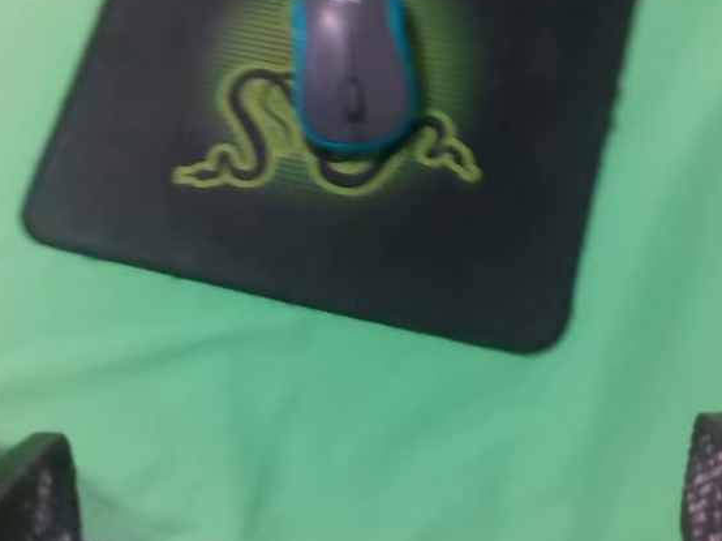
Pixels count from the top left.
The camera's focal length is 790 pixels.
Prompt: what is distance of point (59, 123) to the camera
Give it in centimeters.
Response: Its depth is about 41.6 cm.

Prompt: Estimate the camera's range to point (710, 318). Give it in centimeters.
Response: Maybe 37.0 cm.

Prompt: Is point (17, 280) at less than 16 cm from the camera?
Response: no

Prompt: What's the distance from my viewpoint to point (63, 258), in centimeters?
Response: 39.8 cm, roughly.

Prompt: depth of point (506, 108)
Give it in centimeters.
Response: Maybe 40.1 cm.

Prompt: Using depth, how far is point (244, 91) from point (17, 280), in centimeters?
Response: Around 14.9 cm, point to point.

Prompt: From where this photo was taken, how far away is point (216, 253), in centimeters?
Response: About 39.2 cm.

